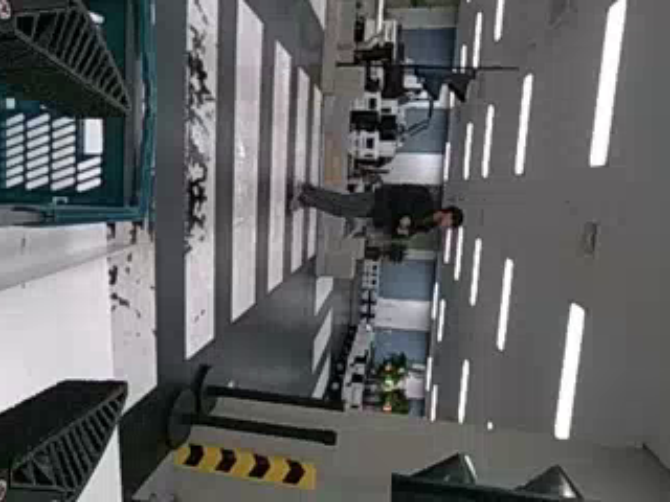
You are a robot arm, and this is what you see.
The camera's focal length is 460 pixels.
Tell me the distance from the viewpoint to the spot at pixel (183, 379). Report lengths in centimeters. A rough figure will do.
253 cm
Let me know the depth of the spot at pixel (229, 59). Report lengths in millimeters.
2868 mm
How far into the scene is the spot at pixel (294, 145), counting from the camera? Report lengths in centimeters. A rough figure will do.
482 cm
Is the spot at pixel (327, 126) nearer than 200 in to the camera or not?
No
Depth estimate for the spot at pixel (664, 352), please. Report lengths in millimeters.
2776 mm
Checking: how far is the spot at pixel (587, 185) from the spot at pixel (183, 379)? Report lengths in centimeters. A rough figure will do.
362 cm
